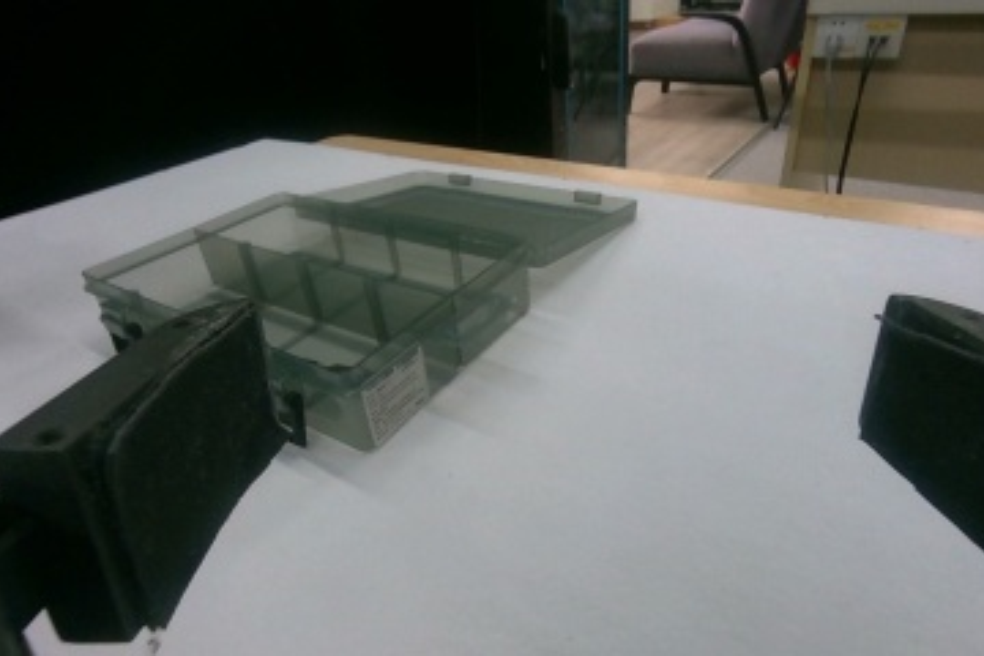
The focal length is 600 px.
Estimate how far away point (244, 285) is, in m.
0.346
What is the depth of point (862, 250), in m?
0.352
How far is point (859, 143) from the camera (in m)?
1.364
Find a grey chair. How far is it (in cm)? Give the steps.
Location: (725, 34)
Edges: (647, 32), (784, 61)
Size in pixels = sqrt((784 - 647)**2 + (61 - 32)**2) = 140 px
True size ~ 69.4 cm
Distance from the camera = focal length * true size / size in pixels = 600 * 69.4 / 140 = 297.4 cm
